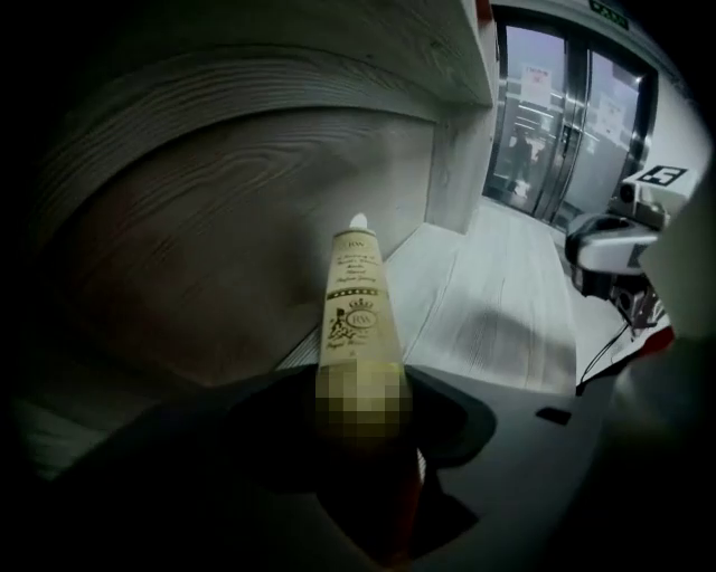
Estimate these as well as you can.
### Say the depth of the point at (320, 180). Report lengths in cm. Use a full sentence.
Measured from the camera, the point at (320, 180) is 14.9 centimetres away.

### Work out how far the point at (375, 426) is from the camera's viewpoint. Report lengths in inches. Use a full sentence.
In camera coordinates, the point at (375, 426) has a depth of 2.7 inches.

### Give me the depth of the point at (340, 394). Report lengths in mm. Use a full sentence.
From the lens, the point at (340, 394) is about 77 millimetres away.

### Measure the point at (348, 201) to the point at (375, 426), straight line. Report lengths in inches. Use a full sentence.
The vector from the point at (348, 201) to the point at (375, 426) has a length of 8.6 inches.

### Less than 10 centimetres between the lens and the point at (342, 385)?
yes

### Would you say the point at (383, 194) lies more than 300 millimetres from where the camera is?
no

